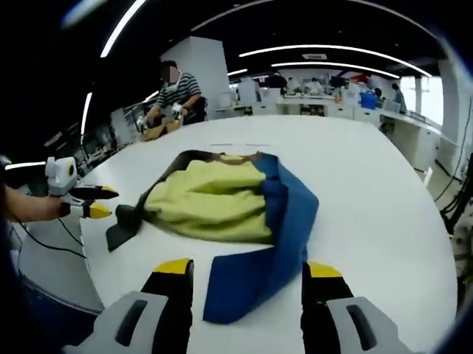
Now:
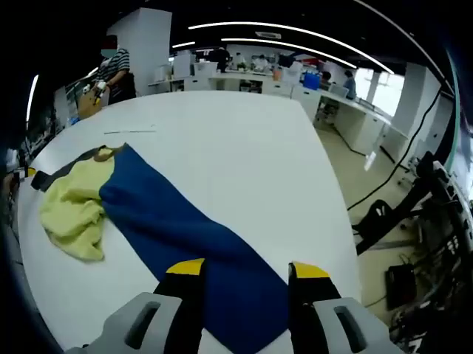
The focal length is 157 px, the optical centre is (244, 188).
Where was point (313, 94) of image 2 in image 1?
[373, 113]
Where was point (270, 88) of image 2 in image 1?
[334, 112]
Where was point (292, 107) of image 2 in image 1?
[370, 129]
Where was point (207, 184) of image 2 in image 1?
[358, 185]
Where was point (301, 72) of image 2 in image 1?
[358, 93]
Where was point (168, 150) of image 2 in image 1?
[307, 160]
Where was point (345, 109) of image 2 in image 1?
[400, 125]
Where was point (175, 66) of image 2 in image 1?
[241, 93]
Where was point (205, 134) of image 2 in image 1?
[329, 151]
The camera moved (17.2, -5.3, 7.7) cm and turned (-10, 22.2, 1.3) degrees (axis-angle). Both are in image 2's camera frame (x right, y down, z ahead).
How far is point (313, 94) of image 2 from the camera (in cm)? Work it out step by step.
Match in image 1: (373, 113)
Lens distortion: too large to triangulate
Depth ≈ 168.7 cm
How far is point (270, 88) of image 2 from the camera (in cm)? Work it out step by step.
Match in image 1: (334, 112)
Lens distortion: too large to triangulate
Depth ≈ 177.1 cm
